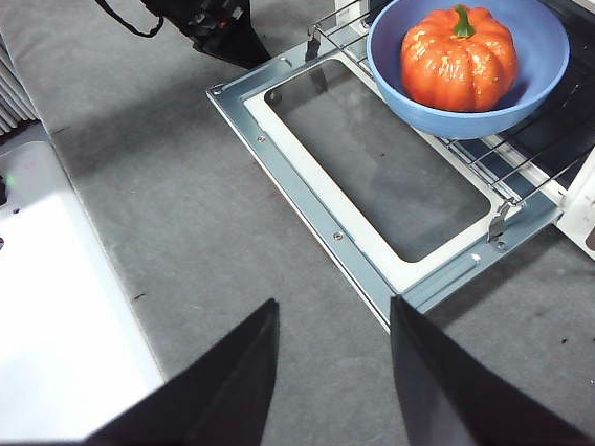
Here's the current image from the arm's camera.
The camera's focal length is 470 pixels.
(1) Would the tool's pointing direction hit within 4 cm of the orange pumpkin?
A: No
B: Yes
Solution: A
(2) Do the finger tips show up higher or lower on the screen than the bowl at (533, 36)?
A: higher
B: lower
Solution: B
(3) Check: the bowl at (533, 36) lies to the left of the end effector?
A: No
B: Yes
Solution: A
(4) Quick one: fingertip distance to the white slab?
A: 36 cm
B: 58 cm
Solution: A
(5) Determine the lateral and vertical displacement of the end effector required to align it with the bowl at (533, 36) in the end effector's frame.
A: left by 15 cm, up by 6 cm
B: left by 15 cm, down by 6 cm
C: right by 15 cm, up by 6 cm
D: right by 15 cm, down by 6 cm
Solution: C
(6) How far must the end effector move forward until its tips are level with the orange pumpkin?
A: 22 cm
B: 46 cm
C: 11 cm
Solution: A
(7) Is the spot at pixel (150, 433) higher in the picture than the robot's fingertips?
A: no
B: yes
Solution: A
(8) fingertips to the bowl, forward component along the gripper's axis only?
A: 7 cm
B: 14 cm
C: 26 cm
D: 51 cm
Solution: C
